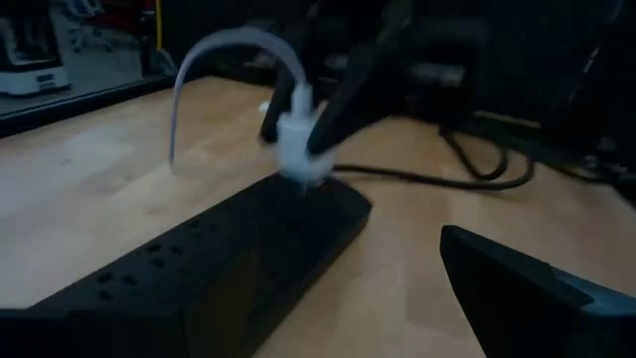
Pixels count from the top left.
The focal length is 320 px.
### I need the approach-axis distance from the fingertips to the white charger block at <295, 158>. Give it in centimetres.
Roughly 9.6 centimetres

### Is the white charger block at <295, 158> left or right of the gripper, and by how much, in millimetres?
26 millimetres to the left

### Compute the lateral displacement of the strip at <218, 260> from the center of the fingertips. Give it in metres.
0.035 metres to the left

